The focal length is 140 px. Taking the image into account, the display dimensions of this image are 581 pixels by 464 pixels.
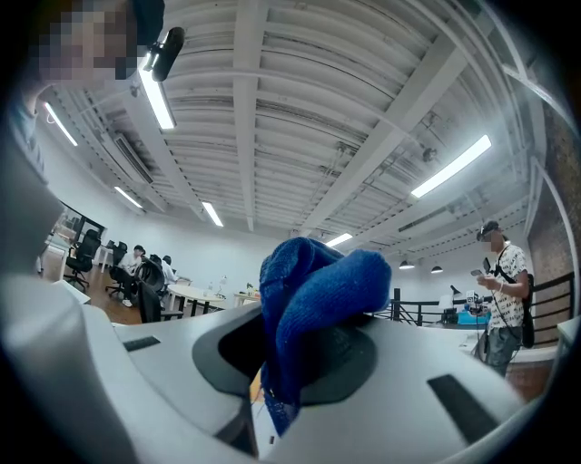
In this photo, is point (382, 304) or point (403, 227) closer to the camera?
point (382, 304)

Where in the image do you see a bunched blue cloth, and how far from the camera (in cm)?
[313,300], 7.3 cm

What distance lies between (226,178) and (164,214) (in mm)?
2970

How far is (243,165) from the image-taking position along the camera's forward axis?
188.0cm

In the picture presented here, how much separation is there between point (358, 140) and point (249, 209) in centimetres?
251.1

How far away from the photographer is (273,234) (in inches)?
159.31

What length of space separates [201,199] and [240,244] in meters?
1.626

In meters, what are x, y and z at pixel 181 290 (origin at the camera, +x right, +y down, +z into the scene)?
(-1.633, 0.891, 1.656)

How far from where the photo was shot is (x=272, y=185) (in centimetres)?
251.1

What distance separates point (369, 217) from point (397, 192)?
3.252ft

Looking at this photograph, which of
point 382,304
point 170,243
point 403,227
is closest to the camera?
point 382,304

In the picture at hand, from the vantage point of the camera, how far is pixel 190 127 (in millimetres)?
1469

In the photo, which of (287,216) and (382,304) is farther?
(287,216)

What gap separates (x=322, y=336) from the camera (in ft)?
0.234

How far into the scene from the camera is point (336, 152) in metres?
1.699

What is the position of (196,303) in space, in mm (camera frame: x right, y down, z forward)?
(-1541, 1192, 1867)

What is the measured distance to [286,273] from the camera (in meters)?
0.088

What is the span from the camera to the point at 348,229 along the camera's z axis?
11.839 feet
